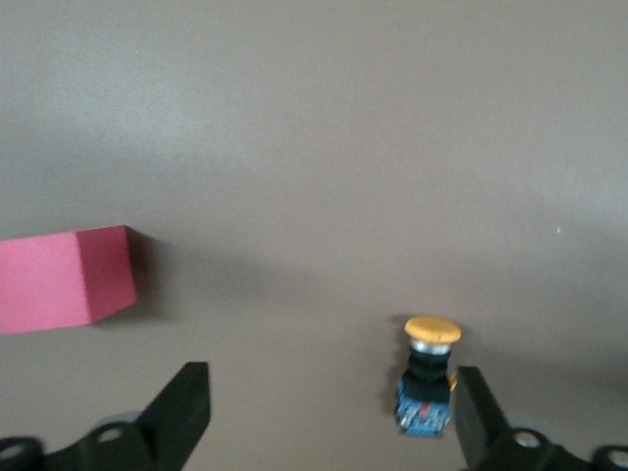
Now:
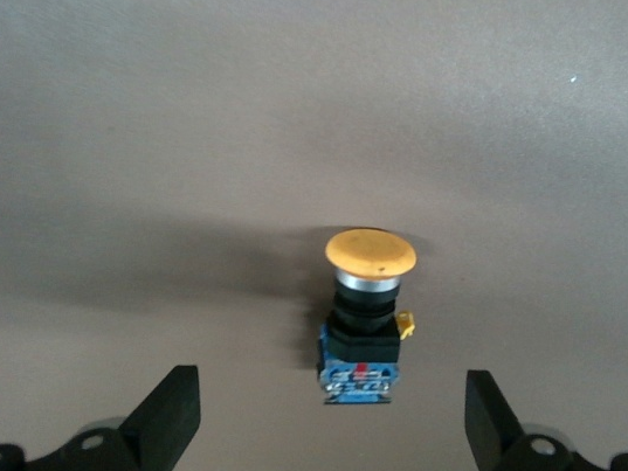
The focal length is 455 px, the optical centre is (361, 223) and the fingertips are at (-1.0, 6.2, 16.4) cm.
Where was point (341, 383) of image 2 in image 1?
[410, 419]
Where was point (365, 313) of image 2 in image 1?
[427, 369]
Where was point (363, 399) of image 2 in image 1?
[424, 433]
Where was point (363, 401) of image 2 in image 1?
[424, 435]
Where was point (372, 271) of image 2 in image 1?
[433, 339]
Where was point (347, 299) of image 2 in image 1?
[416, 359]
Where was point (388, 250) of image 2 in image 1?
[444, 327]
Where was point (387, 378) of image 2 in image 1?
[441, 417]
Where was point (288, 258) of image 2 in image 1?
[385, 335]
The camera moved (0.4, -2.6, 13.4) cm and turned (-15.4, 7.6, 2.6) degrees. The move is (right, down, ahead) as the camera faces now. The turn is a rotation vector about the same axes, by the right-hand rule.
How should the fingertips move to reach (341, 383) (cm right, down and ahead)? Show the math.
Same point in image 1: (410, 419)
Lens distortion: small
Corrected for the turn = (410, 419) rotated by (15.4, -7.6, -2.6) degrees = (353, 284)
Disparity in y = 284 − 383 = -99 px
Pixels from centre = 284 − 223 = 61 px
Depth = (focal length × move down − pixels from centre × move ahead) / disparity = (455 × (-2.6) − 61 × 13.4) / (-99) = (-1183 − 817.4) / (-99) = -2000.4 / (-99) = 20.2 cm
Right of the camera = (x − centre x) × depth / focal length = (341 − 361) × 20.2 / 455 = -0.9 cm
Down from the camera = (y − centre y) × depth / focal length = (383 − 223) × 20.2 / 455 = 7.1 cm
From the fingertips = (right, down, depth) − fingertips = (-0.9, 7.1, 20.2) − (-1.0, 6.2, 16.4) = (0.1, 0.9, 3.8) cm
Between the fingers? no
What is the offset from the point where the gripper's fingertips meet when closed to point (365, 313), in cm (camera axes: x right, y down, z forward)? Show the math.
Same point in image 1: (427, 369)
Lens distortion: small
Corrected for the turn = (427, 369) rotated by (15.4, -7.6, -2.6) degrees = (368, 239)
Disparity in y = 239 − 313 = -74 px
Pixels from centre = 239 − 223 = 16 px
Depth = (focal length × move down − pixels from centre × move ahead) / disparity = (455 × (-2.6) − 16 × 13.4) / (-74) = (-1183 − 214.4) / (-74) = -1397.4 / (-74) = 18.9 cm
Right of the camera = (x − centre x) × depth / focal length = (365 − 361) × 18.9 / 455 = 0.2 cm
Down from the camera = (y − centre y) × depth / focal length = (313 − 223) × 18.9 / 455 = 3.7 cm
From the fingertips = (right, down, depth) − fingertips = (0.2, 3.7, 18.9) − (-1.0, 6.2, 16.4) = (1.2, -2.5, 2.5) cm
Between the fingers? no
